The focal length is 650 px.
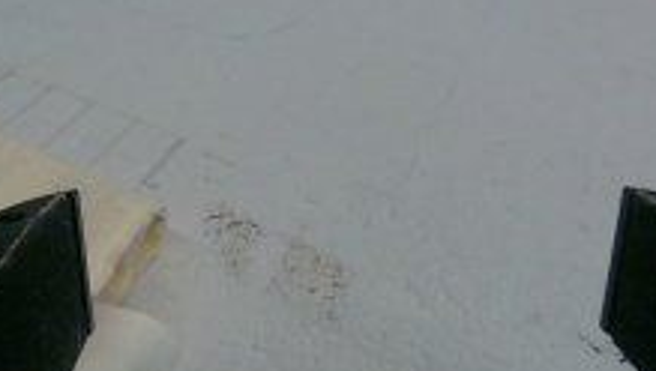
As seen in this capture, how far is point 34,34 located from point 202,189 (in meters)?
0.114

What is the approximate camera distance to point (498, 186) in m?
0.223

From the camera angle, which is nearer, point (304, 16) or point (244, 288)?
point (244, 288)

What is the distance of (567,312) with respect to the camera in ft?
0.625

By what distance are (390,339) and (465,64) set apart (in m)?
0.136

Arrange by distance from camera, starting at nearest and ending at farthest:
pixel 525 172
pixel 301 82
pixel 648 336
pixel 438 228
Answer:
pixel 648 336
pixel 438 228
pixel 525 172
pixel 301 82

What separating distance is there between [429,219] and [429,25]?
0.114 metres

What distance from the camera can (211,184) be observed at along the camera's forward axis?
0.693 feet

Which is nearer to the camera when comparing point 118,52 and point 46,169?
point 46,169

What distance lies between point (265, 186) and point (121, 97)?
0.069 metres

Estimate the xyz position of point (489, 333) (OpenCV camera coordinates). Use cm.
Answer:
(4.4, 4.1, 18.3)

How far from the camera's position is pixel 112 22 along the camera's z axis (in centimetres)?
27.0

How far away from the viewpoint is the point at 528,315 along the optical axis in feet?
0.617

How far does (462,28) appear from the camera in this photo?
0.290 metres

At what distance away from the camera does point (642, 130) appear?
0.826 ft

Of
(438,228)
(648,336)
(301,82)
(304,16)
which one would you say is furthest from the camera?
(304,16)

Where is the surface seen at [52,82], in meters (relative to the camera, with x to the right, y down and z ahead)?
(-0.105, -0.039, 0.240)

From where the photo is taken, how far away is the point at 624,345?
3.93 inches

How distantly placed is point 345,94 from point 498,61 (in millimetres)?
69

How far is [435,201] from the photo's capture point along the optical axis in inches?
8.48

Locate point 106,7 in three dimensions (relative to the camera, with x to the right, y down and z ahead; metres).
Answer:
(-0.097, -0.078, 0.278)

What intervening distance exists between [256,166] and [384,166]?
0.044 metres

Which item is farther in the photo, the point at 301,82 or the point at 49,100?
the point at 301,82
